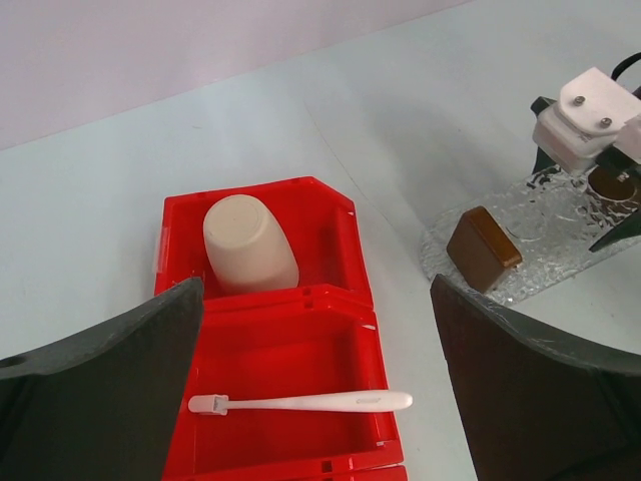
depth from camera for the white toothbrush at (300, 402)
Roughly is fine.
From the lens, the white toothbrush at (300, 402) is about 30cm away.
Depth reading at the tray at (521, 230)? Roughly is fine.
The estimated depth of the tray at (521, 230) from the camera is 40cm.
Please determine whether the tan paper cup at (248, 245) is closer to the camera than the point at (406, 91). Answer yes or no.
yes
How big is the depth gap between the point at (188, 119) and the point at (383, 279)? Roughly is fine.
In this image, the point at (188, 119) is behind the point at (383, 279) by roughly 13cm.
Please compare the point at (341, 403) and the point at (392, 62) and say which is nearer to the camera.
The point at (341, 403) and the point at (392, 62) differ in depth, and the closer of them is the point at (341, 403).
